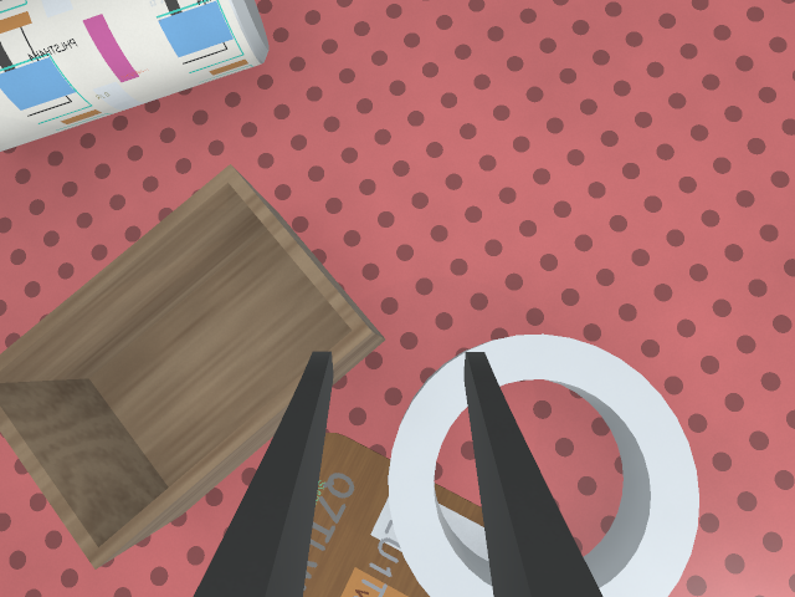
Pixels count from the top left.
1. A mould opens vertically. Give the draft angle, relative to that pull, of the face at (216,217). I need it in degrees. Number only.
0
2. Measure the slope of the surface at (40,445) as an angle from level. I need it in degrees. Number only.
90
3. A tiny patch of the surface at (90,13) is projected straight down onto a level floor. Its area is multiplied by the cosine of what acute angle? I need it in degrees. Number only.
22
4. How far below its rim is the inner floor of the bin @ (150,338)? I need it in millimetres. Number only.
50
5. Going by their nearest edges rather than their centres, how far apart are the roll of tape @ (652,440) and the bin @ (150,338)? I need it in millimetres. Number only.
24
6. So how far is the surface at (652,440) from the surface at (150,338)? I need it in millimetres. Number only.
202
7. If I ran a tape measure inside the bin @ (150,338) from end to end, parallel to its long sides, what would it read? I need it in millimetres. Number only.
102
